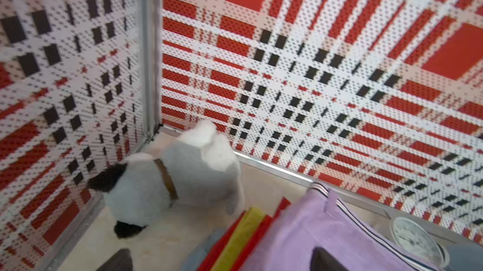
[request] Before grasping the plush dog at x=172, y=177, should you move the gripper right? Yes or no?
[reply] No
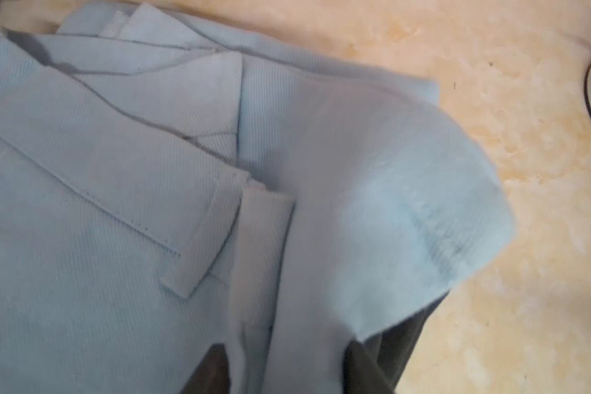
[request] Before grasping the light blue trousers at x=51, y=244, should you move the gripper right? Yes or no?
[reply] No
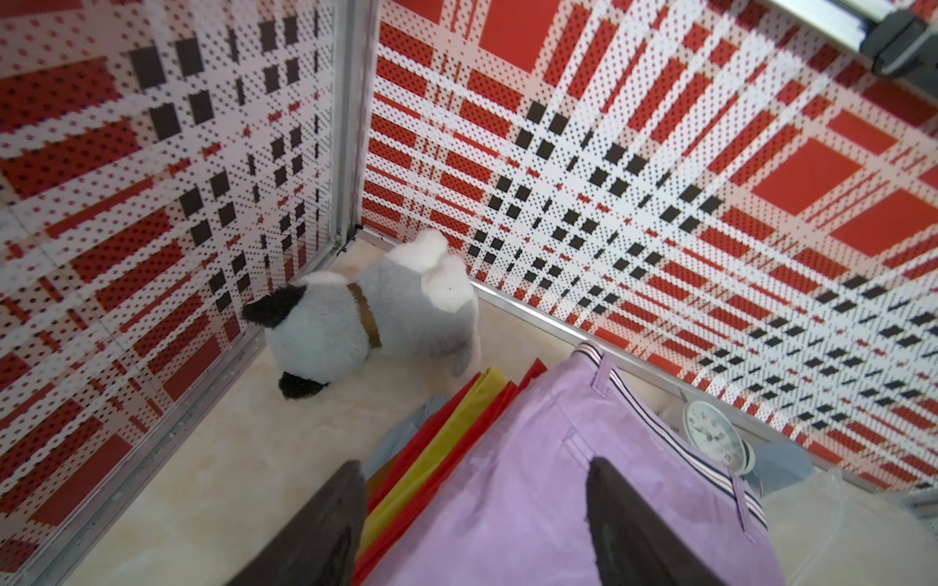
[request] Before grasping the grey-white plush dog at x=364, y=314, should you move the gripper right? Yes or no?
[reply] No
